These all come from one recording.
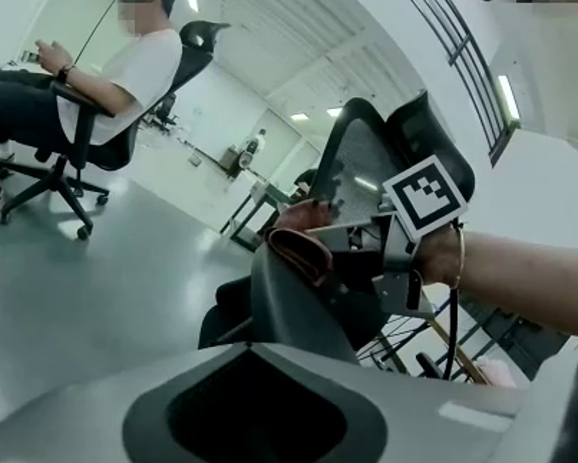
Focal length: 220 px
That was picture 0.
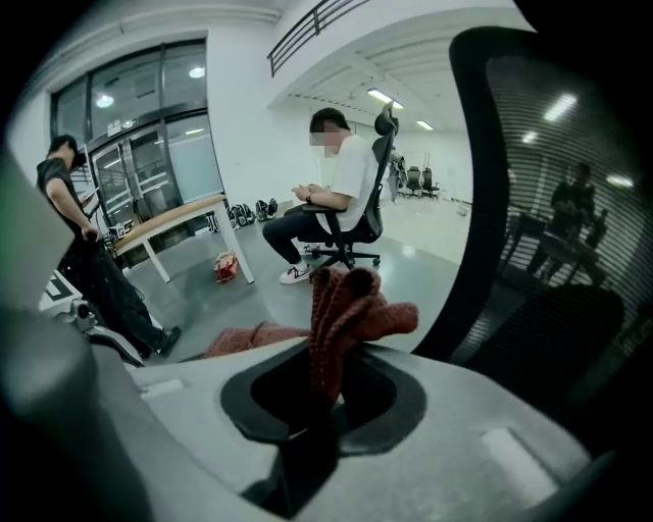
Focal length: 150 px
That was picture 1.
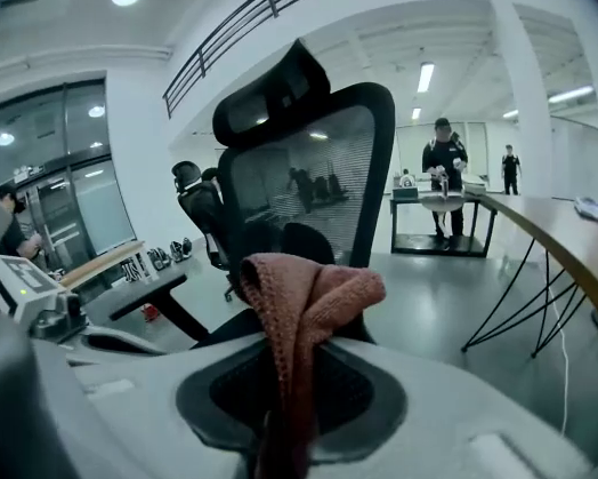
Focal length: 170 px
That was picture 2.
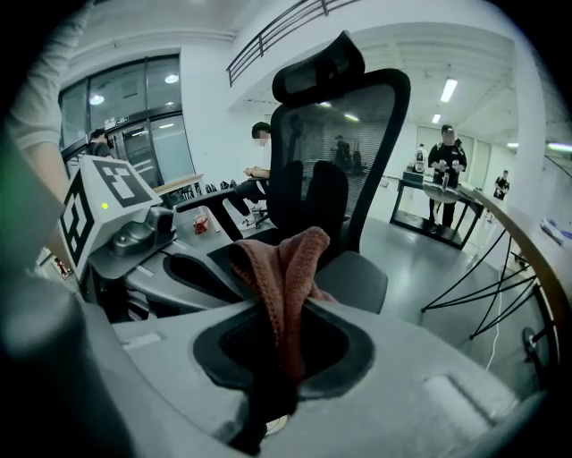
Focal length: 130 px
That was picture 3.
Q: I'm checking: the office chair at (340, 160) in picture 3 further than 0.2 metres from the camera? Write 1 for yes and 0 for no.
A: 1
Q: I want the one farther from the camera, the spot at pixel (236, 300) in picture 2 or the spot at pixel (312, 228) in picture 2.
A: spot at pixel (236, 300) in picture 2
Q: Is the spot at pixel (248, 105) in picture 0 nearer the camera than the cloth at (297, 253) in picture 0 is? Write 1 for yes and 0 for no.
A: 0
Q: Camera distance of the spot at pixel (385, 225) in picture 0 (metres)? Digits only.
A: 0.22
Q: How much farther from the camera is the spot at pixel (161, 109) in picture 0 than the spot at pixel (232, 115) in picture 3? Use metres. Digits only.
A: 1.78
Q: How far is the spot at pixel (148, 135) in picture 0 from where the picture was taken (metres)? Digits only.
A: 3.72
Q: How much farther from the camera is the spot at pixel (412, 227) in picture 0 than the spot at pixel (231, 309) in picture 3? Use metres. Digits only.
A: 0.13
